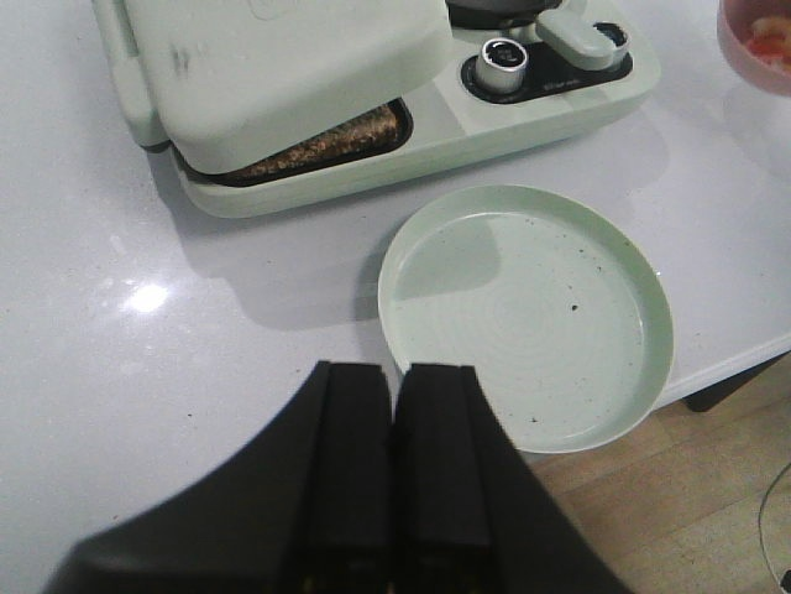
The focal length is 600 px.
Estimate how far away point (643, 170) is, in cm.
46.6
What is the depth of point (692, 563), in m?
1.056
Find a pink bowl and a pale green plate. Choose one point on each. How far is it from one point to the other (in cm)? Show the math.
Pink bowl: pixel (764, 74), depth ≈ 42.8 cm
Pale green plate: pixel (509, 281), depth ≈ 39.5 cm
Difference across the image ≈ 23.4 cm
Depth difference = 42.8 − 39.5 = 3.3 cm
Straight-line distance = √(difference across the image² + depth difference²) = √(23.4² + 3.3²) = 23.6 cm
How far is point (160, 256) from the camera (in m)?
0.383
